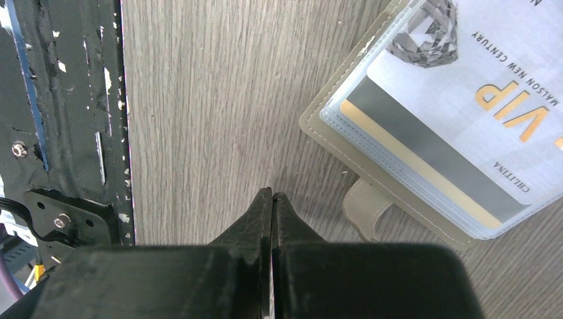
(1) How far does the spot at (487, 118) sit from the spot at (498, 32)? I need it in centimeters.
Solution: 2.9
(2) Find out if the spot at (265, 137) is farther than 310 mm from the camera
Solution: no
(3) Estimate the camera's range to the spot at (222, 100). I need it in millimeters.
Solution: 143
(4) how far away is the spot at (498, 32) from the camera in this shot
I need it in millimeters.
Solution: 93
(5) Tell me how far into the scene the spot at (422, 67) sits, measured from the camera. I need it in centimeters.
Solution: 10.4
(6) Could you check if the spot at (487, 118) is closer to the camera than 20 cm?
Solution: yes
